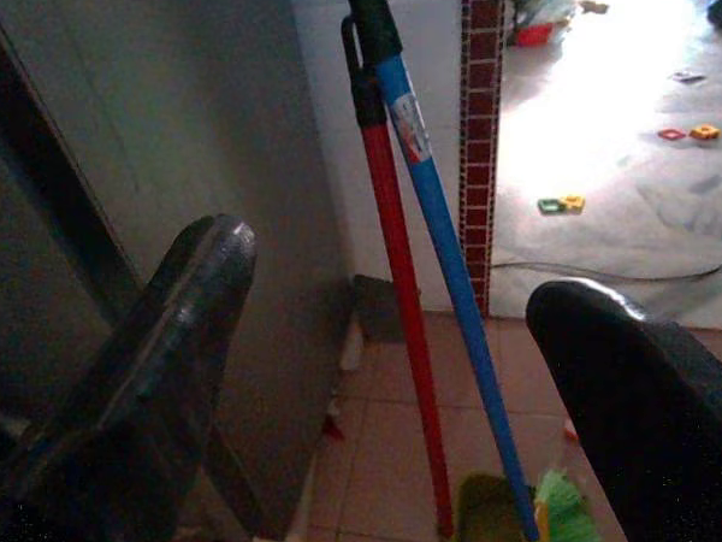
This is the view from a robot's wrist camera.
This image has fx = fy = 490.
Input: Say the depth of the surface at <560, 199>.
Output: Around 1601 millimeters.
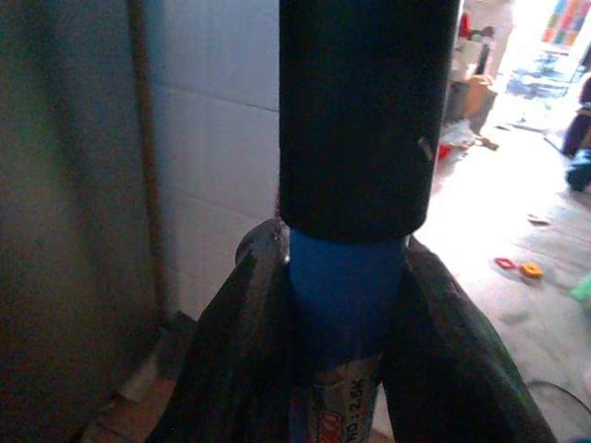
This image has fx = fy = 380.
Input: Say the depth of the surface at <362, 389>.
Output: Around 76 millimeters.
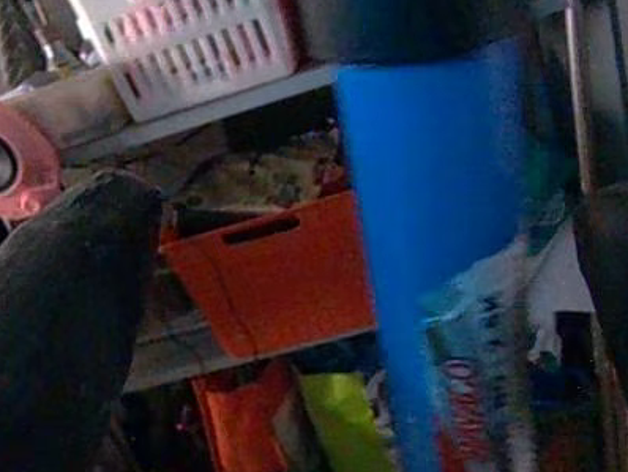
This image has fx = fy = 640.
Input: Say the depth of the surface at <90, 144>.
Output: Around 830 millimeters.
